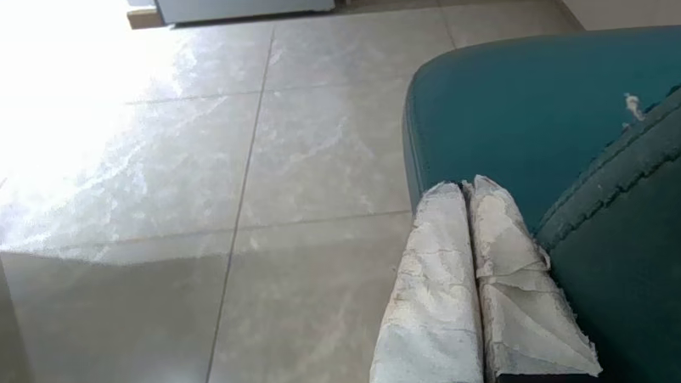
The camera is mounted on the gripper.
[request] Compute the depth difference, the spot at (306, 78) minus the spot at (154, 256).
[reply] around 0.47m
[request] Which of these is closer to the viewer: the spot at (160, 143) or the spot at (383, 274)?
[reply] the spot at (383, 274)
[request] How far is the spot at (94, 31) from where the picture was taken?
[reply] around 2.10m
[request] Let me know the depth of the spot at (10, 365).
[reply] around 1.00m
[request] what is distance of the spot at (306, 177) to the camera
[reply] around 1.28m
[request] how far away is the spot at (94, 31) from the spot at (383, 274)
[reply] around 1.59m
